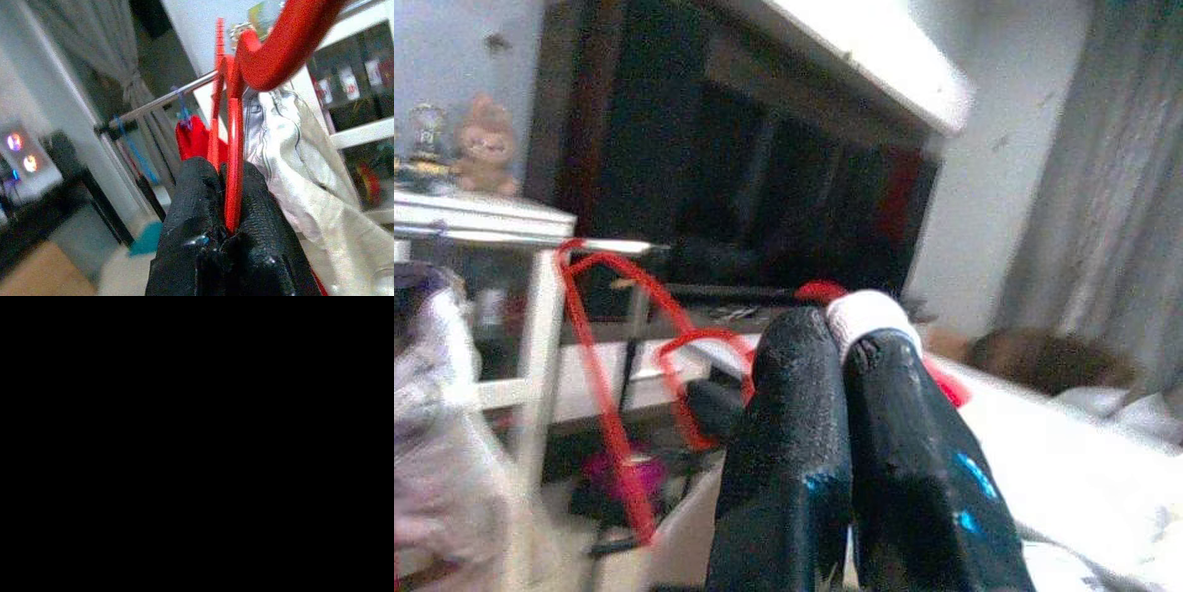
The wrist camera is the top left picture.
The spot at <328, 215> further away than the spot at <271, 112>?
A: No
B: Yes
A
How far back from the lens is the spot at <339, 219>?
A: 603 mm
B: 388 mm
B
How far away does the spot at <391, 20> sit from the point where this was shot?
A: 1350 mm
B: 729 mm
B
